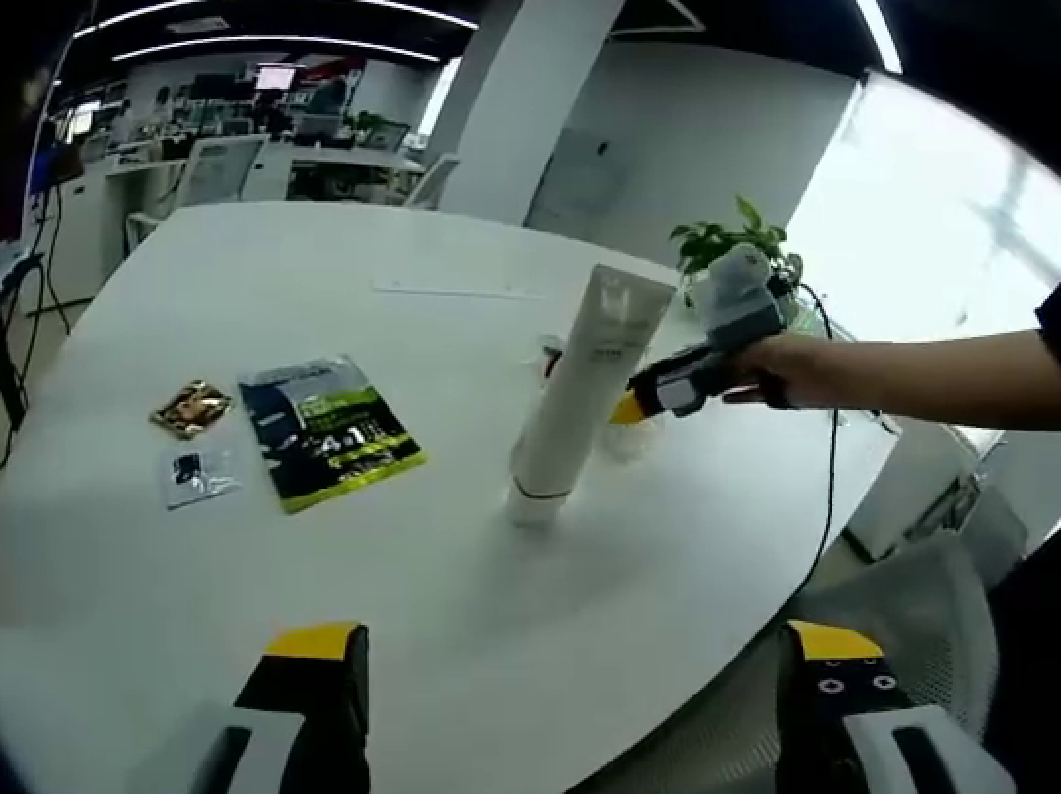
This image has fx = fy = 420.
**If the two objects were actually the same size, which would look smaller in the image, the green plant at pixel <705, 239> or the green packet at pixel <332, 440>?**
the green plant

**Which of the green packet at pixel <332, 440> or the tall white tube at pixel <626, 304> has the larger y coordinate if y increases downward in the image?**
the green packet

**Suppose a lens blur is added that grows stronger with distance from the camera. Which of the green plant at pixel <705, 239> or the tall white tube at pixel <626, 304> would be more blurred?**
the green plant

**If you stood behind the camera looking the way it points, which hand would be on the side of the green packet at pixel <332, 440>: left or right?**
left

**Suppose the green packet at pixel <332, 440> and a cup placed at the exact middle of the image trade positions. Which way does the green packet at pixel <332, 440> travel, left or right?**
right

